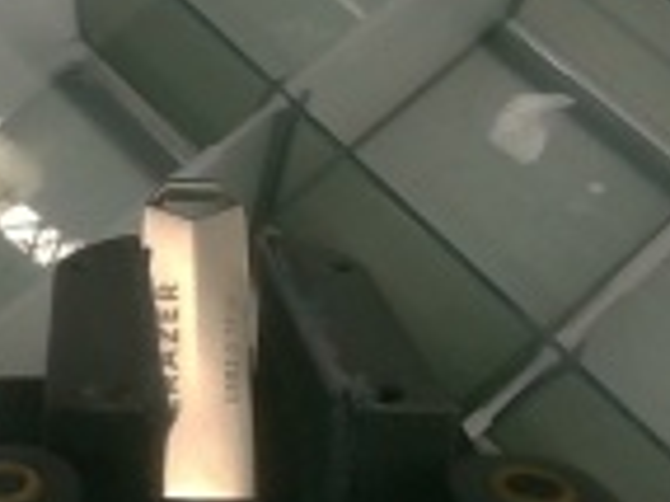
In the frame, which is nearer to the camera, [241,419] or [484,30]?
[241,419]

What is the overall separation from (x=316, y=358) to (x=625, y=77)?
0.137 m

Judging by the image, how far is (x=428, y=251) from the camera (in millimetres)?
140

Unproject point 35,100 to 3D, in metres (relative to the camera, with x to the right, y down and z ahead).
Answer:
(-0.055, -0.028, 0.180)

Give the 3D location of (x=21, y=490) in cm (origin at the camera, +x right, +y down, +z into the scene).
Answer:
(-2.2, 1.7, 6.9)

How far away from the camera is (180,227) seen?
9.5cm

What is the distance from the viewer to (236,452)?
0.293 ft

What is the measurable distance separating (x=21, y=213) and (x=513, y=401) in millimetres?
88

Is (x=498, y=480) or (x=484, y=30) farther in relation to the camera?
(x=484, y=30)

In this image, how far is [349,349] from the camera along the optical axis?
8.3 centimetres

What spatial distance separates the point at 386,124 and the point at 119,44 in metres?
0.050

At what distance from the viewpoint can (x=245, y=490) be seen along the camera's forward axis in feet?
0.290

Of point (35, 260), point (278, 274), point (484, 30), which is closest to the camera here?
point (278, 274)

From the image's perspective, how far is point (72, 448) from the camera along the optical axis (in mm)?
73

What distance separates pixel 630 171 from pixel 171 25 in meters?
0.088

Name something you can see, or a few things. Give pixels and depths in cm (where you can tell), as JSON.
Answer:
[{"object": "clear box", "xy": [625, 161]}, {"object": "metal strip", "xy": [199, 387], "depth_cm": 9.1}]

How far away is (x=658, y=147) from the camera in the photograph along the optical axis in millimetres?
197

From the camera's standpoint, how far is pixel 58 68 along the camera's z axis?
0.599ft
